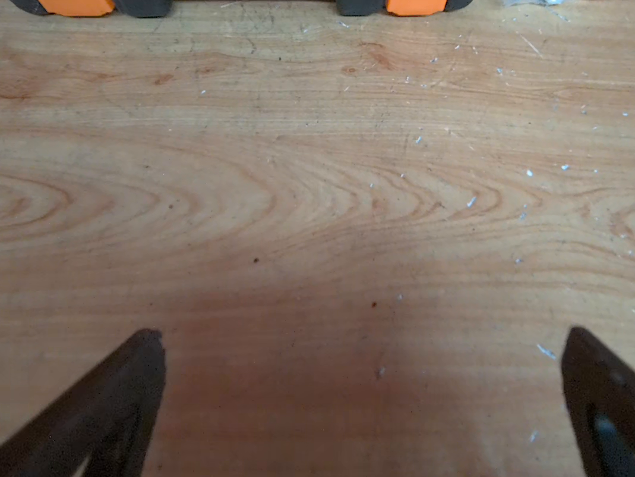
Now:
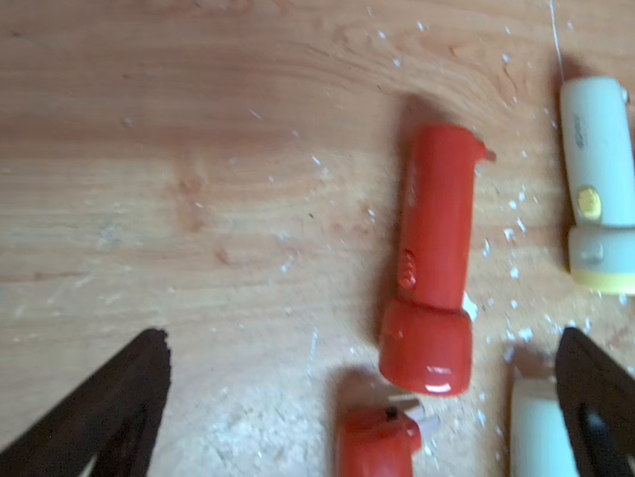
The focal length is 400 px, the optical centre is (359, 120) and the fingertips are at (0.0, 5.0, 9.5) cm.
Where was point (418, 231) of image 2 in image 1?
out of view
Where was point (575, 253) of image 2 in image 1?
out of view
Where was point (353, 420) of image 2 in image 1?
out of view
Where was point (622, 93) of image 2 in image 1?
out of view
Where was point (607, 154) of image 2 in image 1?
out of view
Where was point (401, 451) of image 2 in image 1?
out of view
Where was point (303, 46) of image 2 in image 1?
[579, 244]
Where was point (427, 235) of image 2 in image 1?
out of view
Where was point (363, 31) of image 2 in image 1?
out of view
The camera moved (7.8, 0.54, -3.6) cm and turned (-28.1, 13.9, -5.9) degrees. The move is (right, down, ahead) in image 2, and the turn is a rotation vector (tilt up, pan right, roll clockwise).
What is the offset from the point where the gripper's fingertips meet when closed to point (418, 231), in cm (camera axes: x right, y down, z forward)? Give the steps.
In image 1: out of view, so can't triangulate
Depth by eye ≈ 20.3 cm
Right of the camera ≈ 3.0 cm
Down from the camera ≈ 5.3 cm
From the fingertips = (right, down, depth) − fingertips = (3.0, 5.3, 20.3) − (0.0, 5.0, 9.5) = (3.0, 0.3, 10.8) cm
Would the fingertips close on that exact spot? no
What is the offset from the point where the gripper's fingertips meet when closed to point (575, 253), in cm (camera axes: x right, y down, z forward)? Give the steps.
In image 1: out of view, so can't triangulate
Depth by eye ≈ 24.6 cm
Right of the camera ≈ 13.3 cm
Down from the camera ≈ 7.6 cm
From the fingertips = (right, down, depth) − fingertips = (13.3, 7.6, 24.6) − (0.0, 5.0, 9.5) = (13.3, 2.6, 15.1) cm
Would the fingertips close on that exact spot? no
